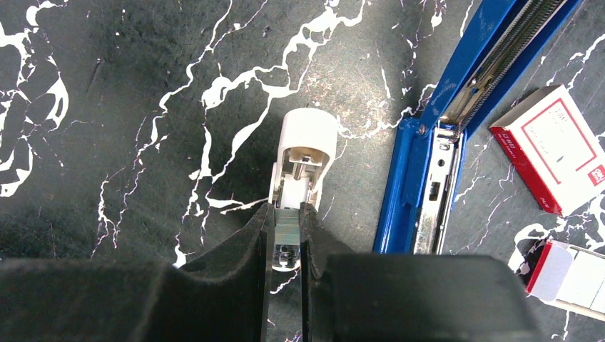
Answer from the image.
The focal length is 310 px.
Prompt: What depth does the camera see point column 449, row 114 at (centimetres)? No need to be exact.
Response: roughly 15 cm

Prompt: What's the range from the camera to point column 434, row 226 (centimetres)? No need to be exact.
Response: roughly 17 cm

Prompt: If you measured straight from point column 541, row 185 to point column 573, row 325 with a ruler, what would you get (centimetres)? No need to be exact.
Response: roughly 11 cm

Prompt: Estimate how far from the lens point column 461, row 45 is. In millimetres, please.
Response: roughly 133 mm

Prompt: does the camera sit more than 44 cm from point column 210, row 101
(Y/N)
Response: N

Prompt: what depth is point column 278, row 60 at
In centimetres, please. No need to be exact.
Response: roughly 17 cm

